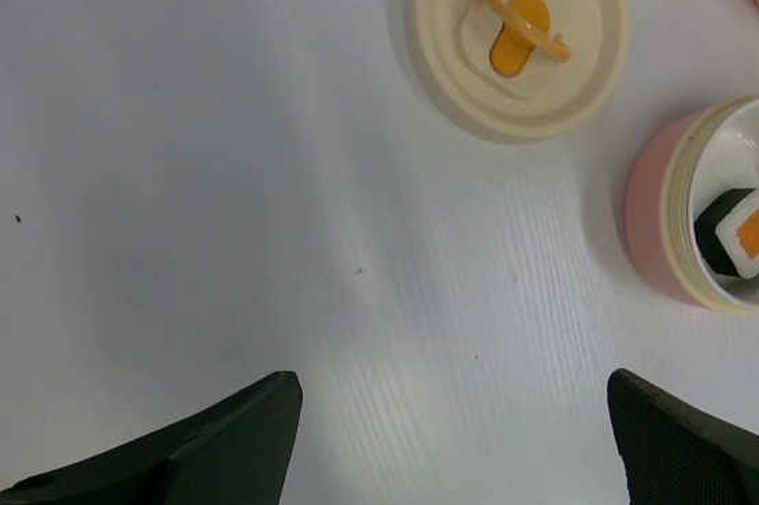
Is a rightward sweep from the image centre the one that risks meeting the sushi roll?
Yes

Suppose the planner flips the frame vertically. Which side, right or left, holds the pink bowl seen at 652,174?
Right

